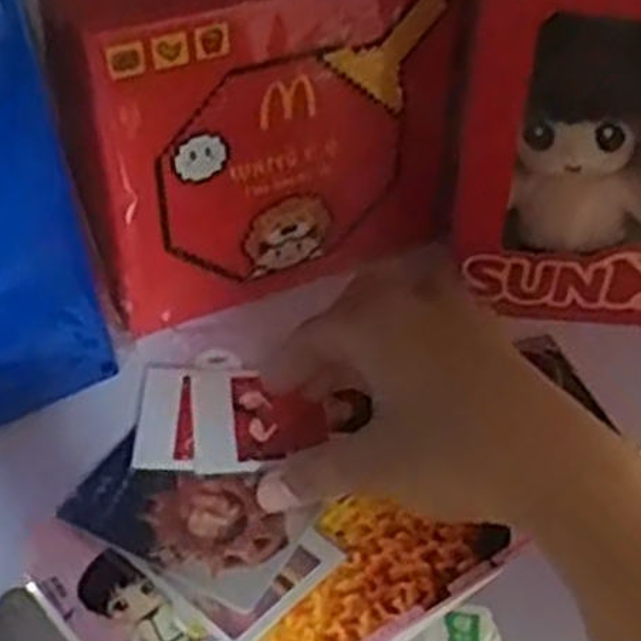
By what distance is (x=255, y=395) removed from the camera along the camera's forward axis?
456 mm

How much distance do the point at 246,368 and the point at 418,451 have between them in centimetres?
13.6

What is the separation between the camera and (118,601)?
396mm

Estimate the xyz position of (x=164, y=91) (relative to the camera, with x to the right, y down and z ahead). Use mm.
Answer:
(-55, -82, 402)

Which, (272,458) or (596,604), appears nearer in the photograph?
(596,604)

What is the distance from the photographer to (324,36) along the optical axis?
419 millimetres

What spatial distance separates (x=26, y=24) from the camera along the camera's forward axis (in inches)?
14.63

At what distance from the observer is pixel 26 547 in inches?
16.08

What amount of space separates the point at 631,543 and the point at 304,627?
0.128 meters

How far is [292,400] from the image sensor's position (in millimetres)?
454

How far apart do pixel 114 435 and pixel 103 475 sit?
19 millimetres

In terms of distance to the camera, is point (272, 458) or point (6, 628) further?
point (272, 458)

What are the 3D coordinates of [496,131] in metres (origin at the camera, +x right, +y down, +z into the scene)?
(0.069, -0.074, 0.424)

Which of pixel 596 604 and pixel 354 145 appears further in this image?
pixel 354 145

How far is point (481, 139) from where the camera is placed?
1.413 feet

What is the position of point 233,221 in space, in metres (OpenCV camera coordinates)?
(-0.035, -0.041, 0.459)

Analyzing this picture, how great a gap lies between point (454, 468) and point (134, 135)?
0.171 m

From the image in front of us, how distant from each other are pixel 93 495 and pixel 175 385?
60mm

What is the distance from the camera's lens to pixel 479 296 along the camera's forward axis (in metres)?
0.479

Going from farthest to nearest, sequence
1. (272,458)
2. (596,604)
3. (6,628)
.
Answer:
(272,458) > (596,604) > (6,628)

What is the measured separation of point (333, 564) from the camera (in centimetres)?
40.6

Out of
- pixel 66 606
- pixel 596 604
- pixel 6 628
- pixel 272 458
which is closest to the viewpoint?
pixel 6 628

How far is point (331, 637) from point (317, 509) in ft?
0.169
